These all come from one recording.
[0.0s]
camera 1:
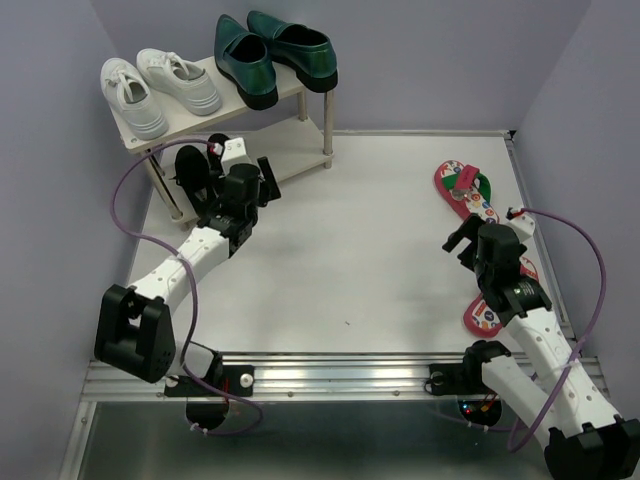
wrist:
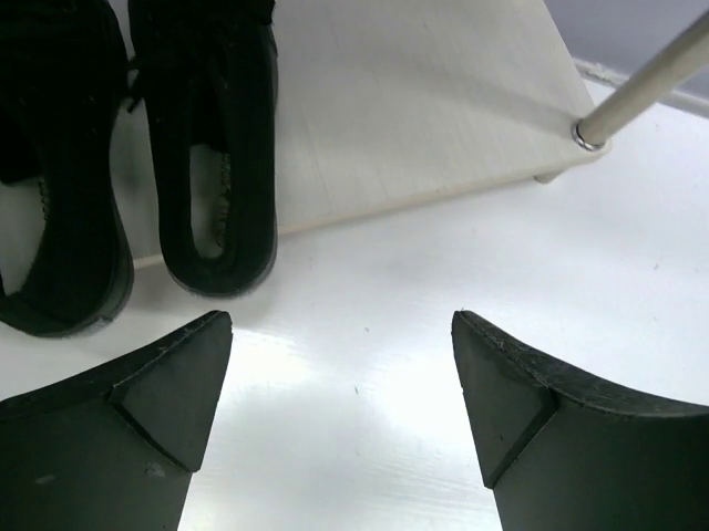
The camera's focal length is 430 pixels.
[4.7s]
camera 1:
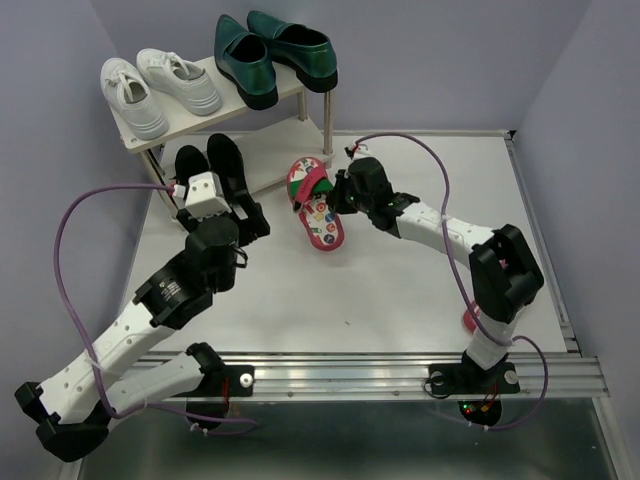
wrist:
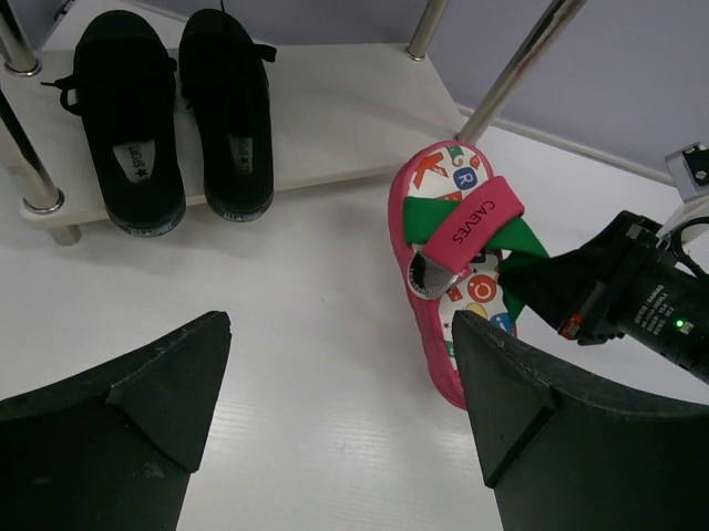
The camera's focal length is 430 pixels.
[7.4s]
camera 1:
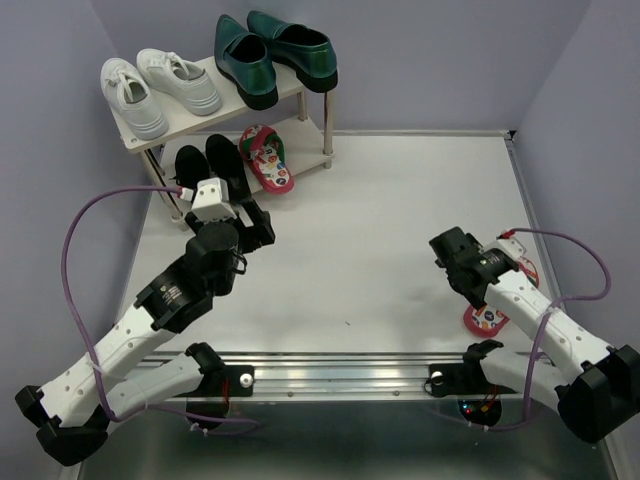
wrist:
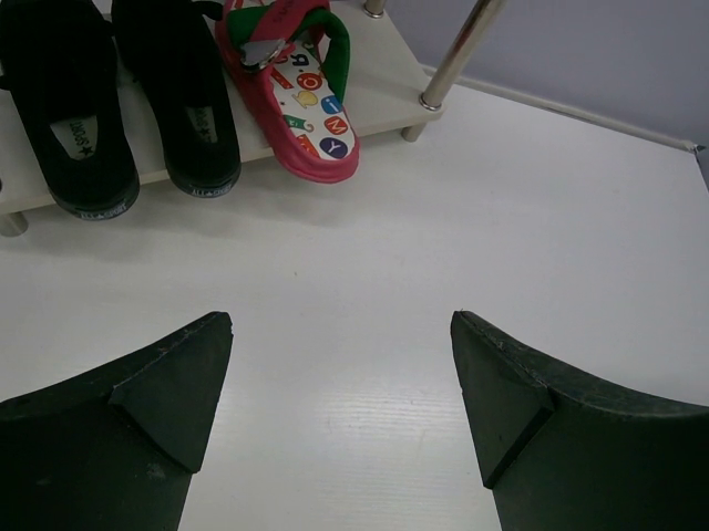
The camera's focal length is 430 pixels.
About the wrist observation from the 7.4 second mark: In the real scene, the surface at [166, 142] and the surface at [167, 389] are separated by 323 millimetres, point to point.
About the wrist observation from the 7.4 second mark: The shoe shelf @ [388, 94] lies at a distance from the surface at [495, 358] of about 472 millimetres.
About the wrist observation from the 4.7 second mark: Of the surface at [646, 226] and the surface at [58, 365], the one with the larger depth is the surface at [58, 365].
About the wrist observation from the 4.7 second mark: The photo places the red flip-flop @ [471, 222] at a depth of 360 millimetres.
